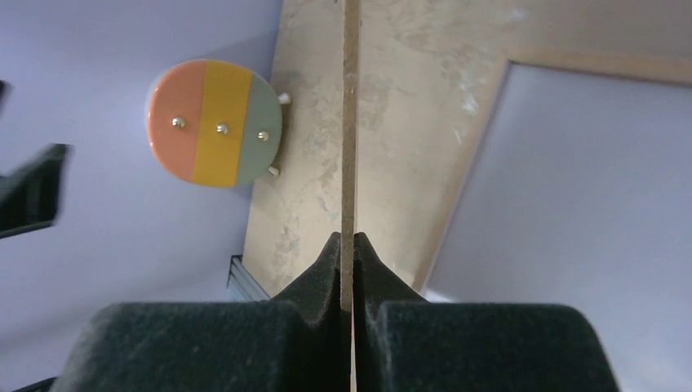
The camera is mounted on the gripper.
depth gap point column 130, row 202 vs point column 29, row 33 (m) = 0.169
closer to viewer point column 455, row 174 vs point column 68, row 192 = point column 455, row 174
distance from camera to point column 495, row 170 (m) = 0.387
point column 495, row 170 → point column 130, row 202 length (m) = 0.714
